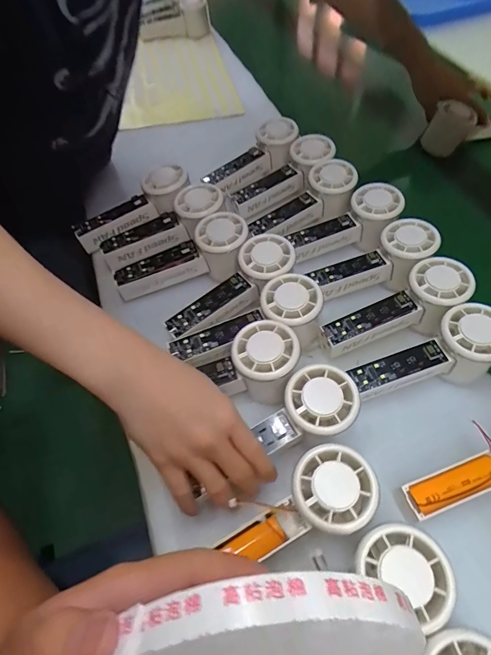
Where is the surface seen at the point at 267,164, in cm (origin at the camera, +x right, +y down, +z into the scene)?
(3.1, -22.6, 54.0)

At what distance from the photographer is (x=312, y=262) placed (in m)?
0.47

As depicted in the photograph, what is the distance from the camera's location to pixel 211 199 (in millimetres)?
436

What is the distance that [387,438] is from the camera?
0.34 metres

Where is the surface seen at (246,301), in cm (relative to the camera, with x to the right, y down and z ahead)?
(0.1, -2.7, 40.4)

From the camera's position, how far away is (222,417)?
0.849 ft

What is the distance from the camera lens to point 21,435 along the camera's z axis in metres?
1.20

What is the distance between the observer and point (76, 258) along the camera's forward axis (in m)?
0.58

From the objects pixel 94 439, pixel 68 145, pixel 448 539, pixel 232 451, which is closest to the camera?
pixel 232 451

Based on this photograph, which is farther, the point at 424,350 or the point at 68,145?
the point at 68,145

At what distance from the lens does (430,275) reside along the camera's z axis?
0.37m

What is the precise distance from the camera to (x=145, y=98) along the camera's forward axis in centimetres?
78.5

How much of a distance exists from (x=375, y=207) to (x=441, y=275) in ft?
0.37

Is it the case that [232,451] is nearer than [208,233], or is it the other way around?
[232,451]

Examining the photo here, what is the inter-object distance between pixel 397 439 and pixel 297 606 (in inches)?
9.45

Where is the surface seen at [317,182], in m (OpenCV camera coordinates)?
(0.087, -0.174, 0.465)

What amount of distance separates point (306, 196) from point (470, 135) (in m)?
0.33

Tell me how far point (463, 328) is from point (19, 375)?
114.9 cm

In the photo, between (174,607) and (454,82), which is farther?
(454,82)

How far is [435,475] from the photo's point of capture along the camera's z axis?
0.972 feet

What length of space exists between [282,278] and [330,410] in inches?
5.35

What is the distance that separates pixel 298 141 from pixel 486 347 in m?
0.34

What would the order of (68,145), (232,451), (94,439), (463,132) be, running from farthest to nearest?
(94,439), (463,132), (68,145), (232,451)
